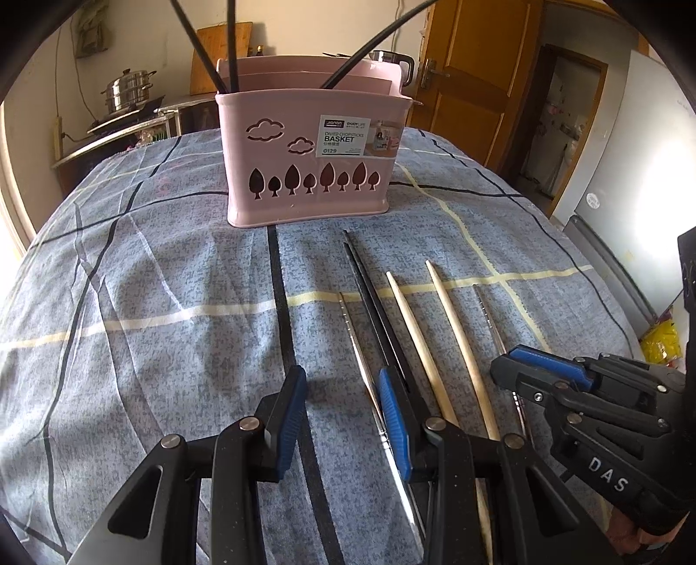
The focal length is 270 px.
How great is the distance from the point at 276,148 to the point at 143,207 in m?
0.166

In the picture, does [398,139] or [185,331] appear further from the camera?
[398,139]

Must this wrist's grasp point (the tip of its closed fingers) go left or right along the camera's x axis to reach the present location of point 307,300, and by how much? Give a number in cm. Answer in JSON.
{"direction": "left", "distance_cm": 2.2}

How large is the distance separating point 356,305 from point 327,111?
136mm

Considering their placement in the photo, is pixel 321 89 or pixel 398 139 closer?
pixel 321 89

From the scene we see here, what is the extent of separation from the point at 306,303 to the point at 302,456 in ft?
0.277

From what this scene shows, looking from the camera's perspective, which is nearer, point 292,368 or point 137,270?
point 292,368

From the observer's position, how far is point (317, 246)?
0.187 meters

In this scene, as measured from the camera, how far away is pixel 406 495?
0.311ft

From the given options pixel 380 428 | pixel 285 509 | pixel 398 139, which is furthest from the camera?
pixel 398 139

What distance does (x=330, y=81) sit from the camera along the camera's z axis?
0.134 meters

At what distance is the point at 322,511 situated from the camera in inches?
3.44

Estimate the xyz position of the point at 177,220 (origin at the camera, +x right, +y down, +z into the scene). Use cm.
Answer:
(-15.0, -7.5, 19.6)

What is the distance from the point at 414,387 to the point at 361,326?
4.5cm

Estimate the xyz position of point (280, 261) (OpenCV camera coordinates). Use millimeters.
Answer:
(-43, -29, 174)

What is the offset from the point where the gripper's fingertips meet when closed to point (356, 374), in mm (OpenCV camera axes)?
(6, 0, 0)

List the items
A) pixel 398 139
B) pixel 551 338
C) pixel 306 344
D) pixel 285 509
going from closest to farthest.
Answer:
pixel 285 509 → pixel 306 344 → pixel 551 338 → pixel 398 139

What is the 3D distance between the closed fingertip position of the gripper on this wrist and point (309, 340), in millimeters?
26

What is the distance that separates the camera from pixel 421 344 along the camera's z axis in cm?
14.3

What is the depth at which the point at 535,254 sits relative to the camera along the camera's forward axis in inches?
9.05

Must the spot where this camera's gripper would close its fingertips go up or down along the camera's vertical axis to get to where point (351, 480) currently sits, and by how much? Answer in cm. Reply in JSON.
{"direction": "down", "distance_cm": 4.1}

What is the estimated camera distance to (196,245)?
0.571 feet

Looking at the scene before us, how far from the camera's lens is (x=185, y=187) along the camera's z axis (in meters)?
0.232

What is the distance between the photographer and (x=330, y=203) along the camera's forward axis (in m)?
0.214

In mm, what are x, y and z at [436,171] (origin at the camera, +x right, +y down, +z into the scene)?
(127, -184, 322)

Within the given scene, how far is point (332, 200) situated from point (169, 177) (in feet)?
0.701

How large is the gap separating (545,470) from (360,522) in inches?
3.04
